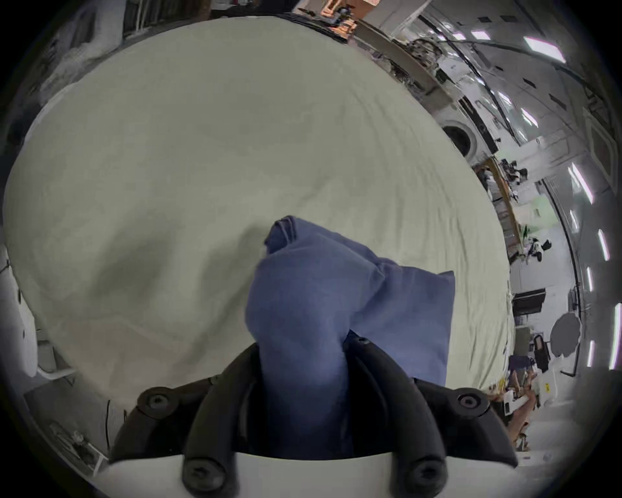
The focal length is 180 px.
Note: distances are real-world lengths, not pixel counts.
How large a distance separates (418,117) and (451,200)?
34.0 centimetres

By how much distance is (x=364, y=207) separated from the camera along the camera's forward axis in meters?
0.206

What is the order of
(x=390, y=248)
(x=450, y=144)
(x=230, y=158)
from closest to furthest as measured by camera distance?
(x=230, y=158) → (x=390, y=248) → (x=450, y=144)

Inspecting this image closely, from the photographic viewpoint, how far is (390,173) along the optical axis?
0.236m

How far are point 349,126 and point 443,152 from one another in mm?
474

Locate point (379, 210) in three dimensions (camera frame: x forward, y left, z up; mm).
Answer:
(212, -83, 47)

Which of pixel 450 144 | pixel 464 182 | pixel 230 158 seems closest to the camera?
pixel 230 158

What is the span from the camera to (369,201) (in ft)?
0.689

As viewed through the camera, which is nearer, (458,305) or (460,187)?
(458,305)

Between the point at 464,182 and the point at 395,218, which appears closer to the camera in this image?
the point at 395,218

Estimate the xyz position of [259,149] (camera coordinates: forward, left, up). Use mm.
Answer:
(169, 54, 103)

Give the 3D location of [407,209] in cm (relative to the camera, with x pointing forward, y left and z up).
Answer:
(23.6, -13.6, 5.6)

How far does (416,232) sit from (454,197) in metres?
0.271

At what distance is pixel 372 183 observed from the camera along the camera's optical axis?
0.217m

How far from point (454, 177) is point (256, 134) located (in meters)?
0.571

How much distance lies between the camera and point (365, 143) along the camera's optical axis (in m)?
0.227

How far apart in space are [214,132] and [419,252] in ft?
0.966

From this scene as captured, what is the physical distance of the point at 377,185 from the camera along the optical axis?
8.64 inches

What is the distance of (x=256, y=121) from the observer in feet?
0.567

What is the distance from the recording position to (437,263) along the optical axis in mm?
251

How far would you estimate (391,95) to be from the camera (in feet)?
1.228

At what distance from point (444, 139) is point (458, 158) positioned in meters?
0.119
